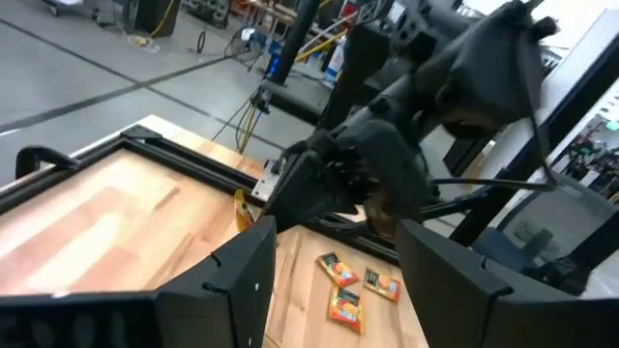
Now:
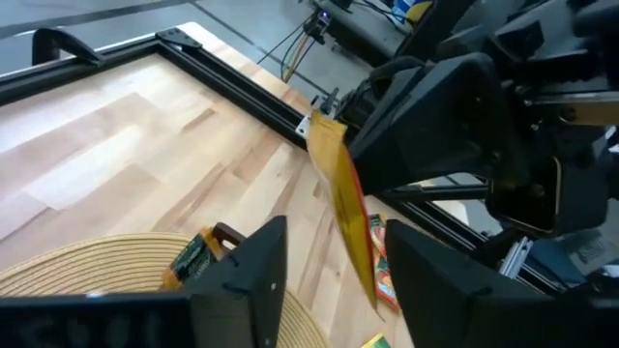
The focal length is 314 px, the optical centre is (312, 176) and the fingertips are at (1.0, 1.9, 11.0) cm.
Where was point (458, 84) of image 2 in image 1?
[308, 167]
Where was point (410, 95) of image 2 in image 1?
[289, 173]
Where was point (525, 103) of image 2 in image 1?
[341, 172]
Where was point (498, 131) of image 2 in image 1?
[333, 188]
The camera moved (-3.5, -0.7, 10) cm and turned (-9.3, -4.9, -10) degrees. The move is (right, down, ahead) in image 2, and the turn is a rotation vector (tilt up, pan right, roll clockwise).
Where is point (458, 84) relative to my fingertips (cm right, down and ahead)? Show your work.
Match in image 1: (308, 167)
Lens distortion: small
Corrected for the turn = (308, 167) rotated by (9.3, 4.9, 10) degrees = (341, 117)
Parallax in x = 341 - 458 = -117 px
Pixels from centre = 341 - 312 = 29 px
Depth = (focal length * move right - pixels from centre * move ahead) / parallax = (314 * (-3.5) - 29 * 10) / (-117) = (-1099 - 290) / (-117) = -1389 / (-117) = 11.9 cm
Right of the camera = (x - centre x) * depth / focal length = (458 - 312) * 11.9 / 314 = 5.5 cm
Down from the camera = (y - centre y) * depth / focal length = (84 - 176) * 11.9 / 314 = -3.5 cm
Offset = (right, down, depth) - fingertips = (5.5, -3.5, 11.9) - (1.0, 1.9, 11.0) = (4.5, -5.4, 0.9) cm
Between the fingers? no
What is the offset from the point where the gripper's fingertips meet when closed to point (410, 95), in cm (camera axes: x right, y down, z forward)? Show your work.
Match in image 1: (289, 173)
Lens distortion: small
Corrected for the turn = (289, 173) rotated by (9.3, 4.9, 10) degrees = (321, 120)
Parallax in x = 321 - 410 = -89 px
Pixels from centre = 321 - 312 = 9 px
Depth = (focal length * move right - pixels from centre * move ahead) / parallax = (314 * (-3.5) - 9 * 10) / (-89) = (-1099 - 90) / (-89) = -1189 / (-89) = 13.4 cm
Right of the camera = (x - centre x) * depth / focal length = (410 - 312) * 13.4 / 314 = 4.2 cm
Down from the camera = (y - centre y) * depth / focal length = (95 - 176) * 13.4 / 314 = -3.5 cm
Offset = (right, down, depth) - fingertips = (4.2, -3.5, 13.4) - (1.0, 1.9, 11.0) = (3.2, -5.4, 2.4) cm
Between the fingers? no
